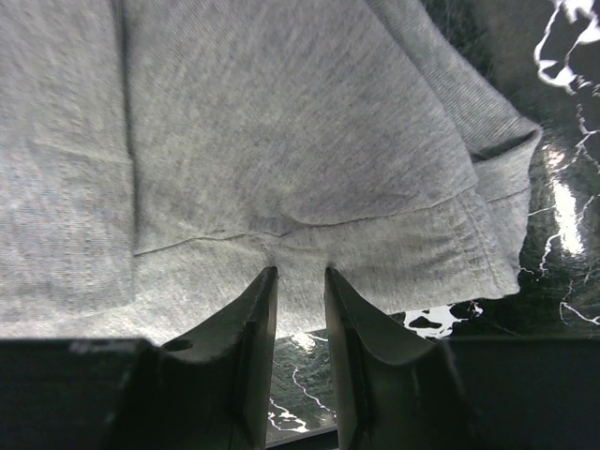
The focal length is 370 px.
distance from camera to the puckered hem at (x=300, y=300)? 16.7 cm.
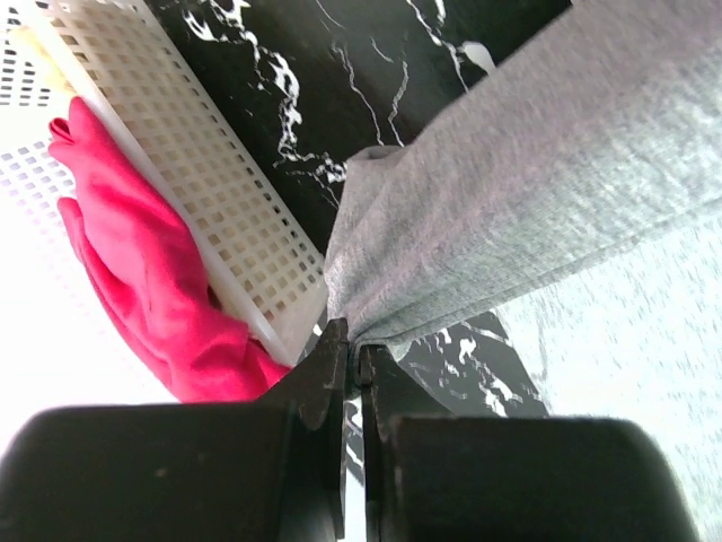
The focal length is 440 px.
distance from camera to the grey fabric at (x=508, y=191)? 12.9 cm.
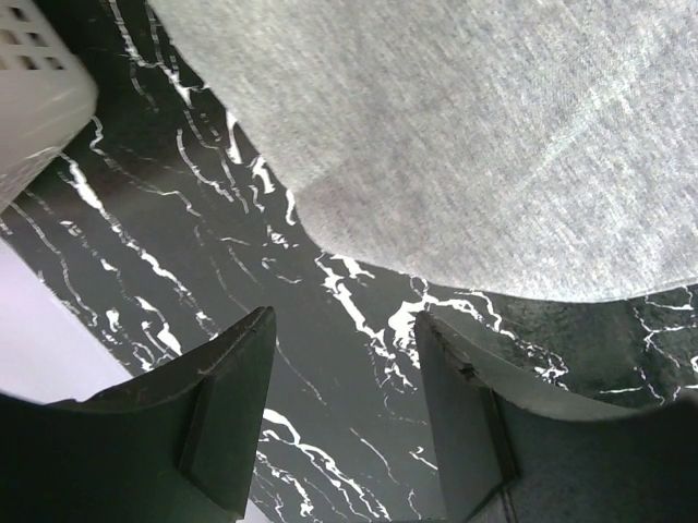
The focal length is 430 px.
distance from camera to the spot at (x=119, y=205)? 23.8 cm.
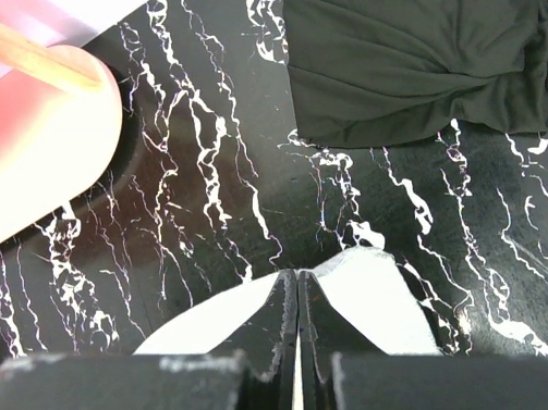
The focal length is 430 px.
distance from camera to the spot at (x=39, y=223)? 53.5 cm.
